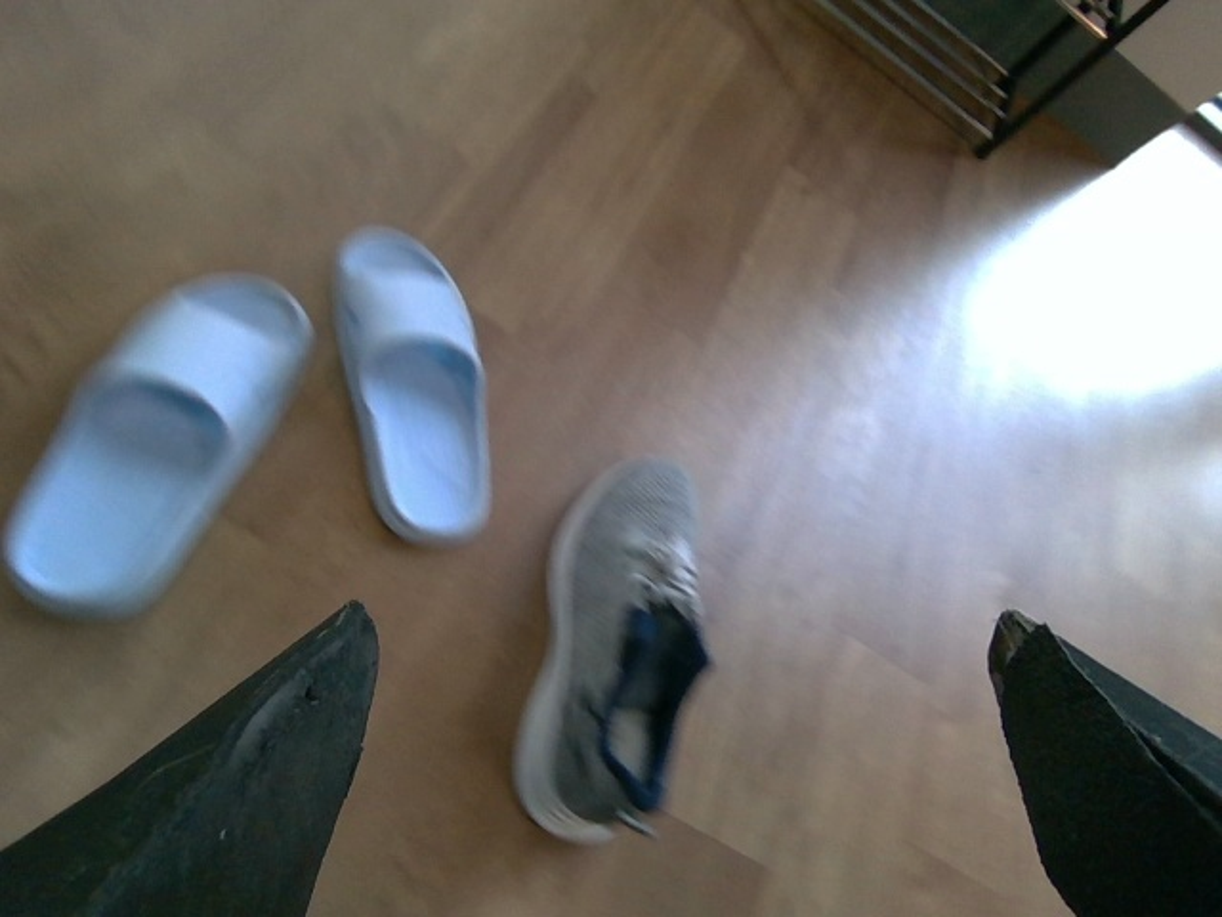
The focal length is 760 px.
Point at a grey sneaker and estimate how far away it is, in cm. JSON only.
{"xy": [625, 654], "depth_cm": 46.0}
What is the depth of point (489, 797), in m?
0.484
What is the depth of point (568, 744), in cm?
47.3
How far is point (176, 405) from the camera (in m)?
0.472
